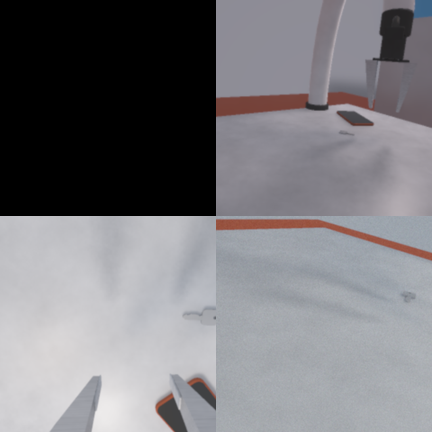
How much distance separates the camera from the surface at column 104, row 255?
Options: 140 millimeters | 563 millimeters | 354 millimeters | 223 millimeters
223 millimeters
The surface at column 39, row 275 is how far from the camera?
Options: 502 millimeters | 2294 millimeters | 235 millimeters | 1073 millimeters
235 millimeters
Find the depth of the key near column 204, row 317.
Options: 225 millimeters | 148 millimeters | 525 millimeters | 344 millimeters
225 millimeters
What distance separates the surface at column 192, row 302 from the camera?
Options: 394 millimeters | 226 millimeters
226 millimeters
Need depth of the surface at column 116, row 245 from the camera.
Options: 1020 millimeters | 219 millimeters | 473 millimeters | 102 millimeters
219 millimeters
